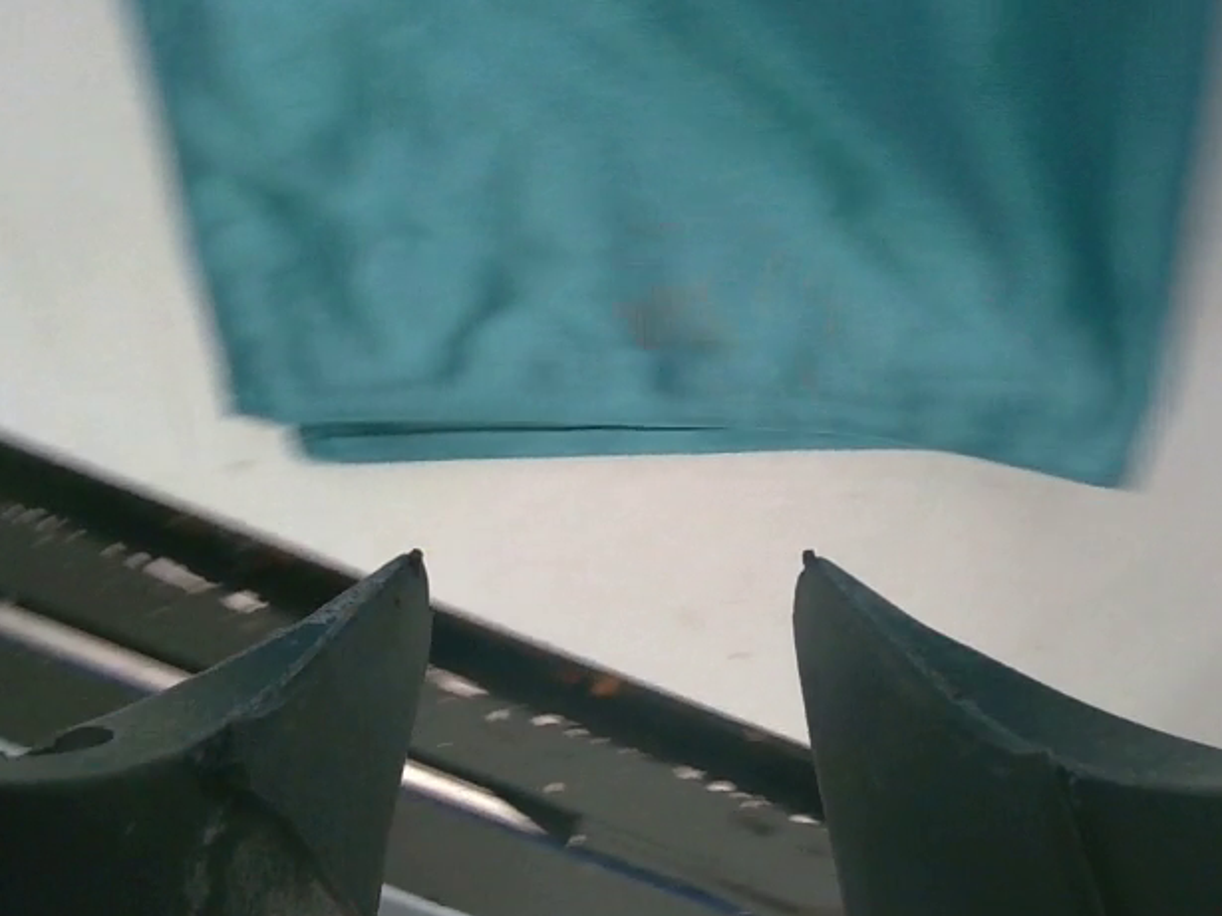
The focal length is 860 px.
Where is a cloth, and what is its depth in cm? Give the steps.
Location: (597, 227)
Opposite edges: (195, 242), (1175, 242)
Size in pixels = 1175 - 195 = 980 px
Physical size ≈ 24.8 cm
Depth = focal length × physical size / size in pixels = 860 × 24.8 / 980 = 21.8 cm
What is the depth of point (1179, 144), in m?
0.192
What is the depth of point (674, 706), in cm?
29.5
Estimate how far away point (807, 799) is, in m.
0.306
